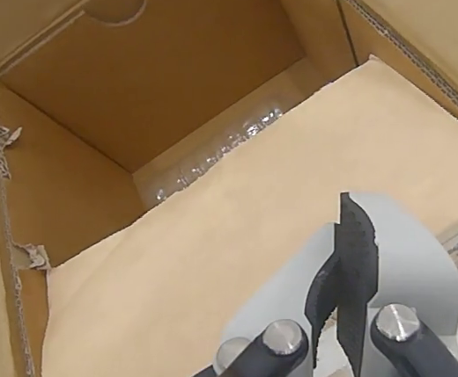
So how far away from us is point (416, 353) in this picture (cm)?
~7.0 cm
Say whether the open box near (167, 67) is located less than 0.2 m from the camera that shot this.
no
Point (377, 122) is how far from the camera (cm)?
~19.0 cm
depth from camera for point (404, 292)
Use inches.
~3.4 in
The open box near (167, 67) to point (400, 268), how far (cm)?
~34.2 cm
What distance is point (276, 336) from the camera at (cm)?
~8.4 cm
